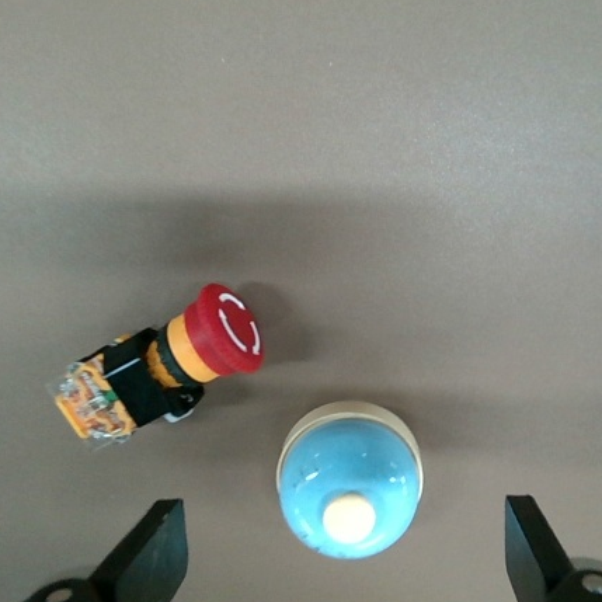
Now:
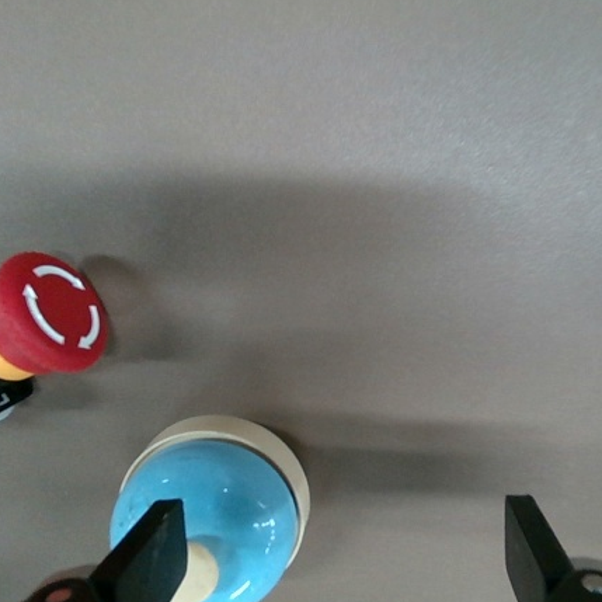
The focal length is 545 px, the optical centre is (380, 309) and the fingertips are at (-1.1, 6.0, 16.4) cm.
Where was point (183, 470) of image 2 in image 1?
[329, 445]
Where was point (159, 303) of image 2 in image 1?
[298, 315]
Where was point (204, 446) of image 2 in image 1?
[343, 424]
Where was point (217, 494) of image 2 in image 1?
[359, 459]
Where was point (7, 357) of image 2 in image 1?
[209, 364]
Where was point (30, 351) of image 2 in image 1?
[228, 358]
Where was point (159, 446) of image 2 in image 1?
[307, 429]
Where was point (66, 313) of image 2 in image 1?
[242, 328]
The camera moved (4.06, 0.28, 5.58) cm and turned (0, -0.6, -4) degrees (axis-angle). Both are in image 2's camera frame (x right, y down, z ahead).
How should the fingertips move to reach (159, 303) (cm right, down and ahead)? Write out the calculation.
Same point in image 1: (298, 315)
Lens distortion: small
Corrected for the turn = (298, 315) rotated by (0, 0.6, 4) degrees = (304, 309)
Disparity in x = 304 - 159 = 145 px
Pixels from centre = 304 - 380 = -76 px
Depth = (focal length * move right - pixels from centre * move ahead) / disparity = (545 * 4.06 - (-76) * 5.58) / 145 = (2212.7 - (-424.08)) / 145 = 2636.78 / 145 = 18.2 cm
Right of the camera = (x - centre x) * depth / focal length = (159 - 380) * 18.2 / 545 = -7.4 cm
Down from the camera = (y - centre y) * depth / focal length = (303 - 309) * 18.2 / 545 = -0.2 cm
Offset = (right, down, depth) - fingertips = (-7.4, -0.2, 18.2) - (-1.1, 6.0, 16.4) = (-6.3, -6.2, 1.8) cm
Is that point where the fingertips would close? no
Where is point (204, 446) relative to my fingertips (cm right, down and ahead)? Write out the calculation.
Same point in image 1: (343, 424)
Lens distortion: small
Corrected for the turn = (343, 424) rotated by (0, 0.6, 4) degrees = (341, 421)
Disparity in x = 341 - 204 = 137 px
Pixels from centre = 341 - 380 = -39 px
Depth = (focal length * move right - pixels from centre * move ahead) / disparity = (545 * 4.06 - (-39) * 5.58) / 137 = (2212.7 - (-217.62)) / 137 = 2430.32 / 137 = 17.7 cm
Right of the camera = (x - centre x) * depth / focal length = (204 - 380) * 17.7 / 545 = -5.7 cm
Down from the camera = (y - centre y) * depth / focal length = (446 - 309) * 17.7 / 545 = 4.4 cm
Offset = (right, down, depth) - fingertips = (-5.7, 4.4, 17.7) - (-1.1, 6.0, 16.4) = (-4.6, -1.6, 1.3) cm
Is that point where the fingertips would close? no
